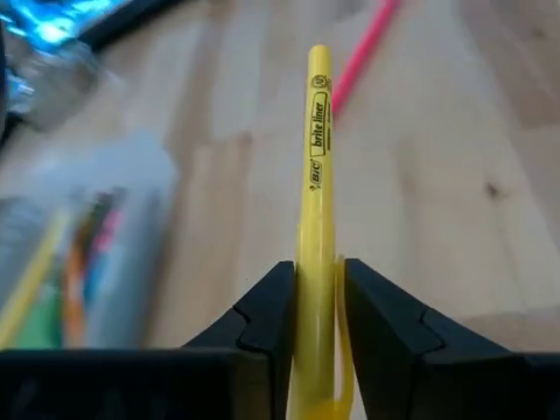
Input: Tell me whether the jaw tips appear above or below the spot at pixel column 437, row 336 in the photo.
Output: above
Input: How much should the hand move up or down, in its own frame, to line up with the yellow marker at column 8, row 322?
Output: down: 3.3 in
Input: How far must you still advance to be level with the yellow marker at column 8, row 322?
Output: 3.6 in
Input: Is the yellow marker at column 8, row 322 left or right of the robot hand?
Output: left
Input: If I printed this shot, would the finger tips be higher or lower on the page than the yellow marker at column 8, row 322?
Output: higher
